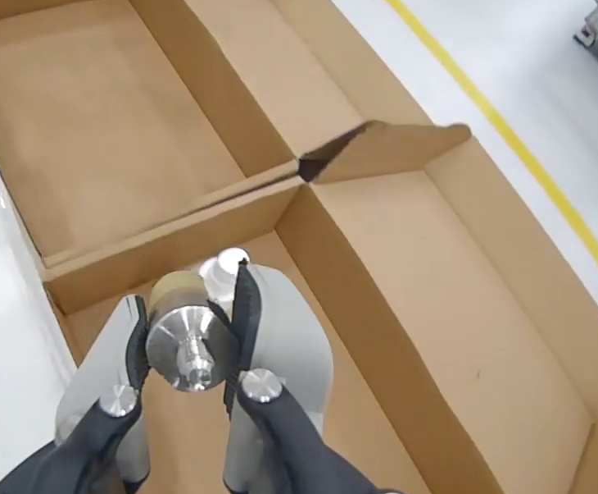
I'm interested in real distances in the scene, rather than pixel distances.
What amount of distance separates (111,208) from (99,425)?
285 millimetres

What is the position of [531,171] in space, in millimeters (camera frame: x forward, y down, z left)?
(1605, -264, -811)

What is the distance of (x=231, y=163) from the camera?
0.385 m

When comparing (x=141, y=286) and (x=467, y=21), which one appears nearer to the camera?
(x=141, y=286)

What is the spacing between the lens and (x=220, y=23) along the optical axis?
1.269ft

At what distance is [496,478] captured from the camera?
274mm

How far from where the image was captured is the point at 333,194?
334 mm

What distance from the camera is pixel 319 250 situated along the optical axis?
0.335m

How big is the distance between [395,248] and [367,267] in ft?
0.158

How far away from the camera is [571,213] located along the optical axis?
158.4 centimetres

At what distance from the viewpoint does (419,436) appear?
315 millimetres

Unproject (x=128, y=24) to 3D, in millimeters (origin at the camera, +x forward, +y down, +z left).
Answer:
(416, -243, 183)

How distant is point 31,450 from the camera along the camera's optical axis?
8.76 inches

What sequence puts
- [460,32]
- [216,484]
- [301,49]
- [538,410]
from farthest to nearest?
1. [460,32]
2. [301,49]
3. [538,410]
4. [216,484]

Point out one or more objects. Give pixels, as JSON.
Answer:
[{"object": "stepped metal fitting", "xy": [184, 354]}]

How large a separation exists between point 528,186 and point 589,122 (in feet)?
2.051

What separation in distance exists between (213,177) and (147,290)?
12.9 centimetres

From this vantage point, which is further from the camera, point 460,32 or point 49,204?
point 460,32
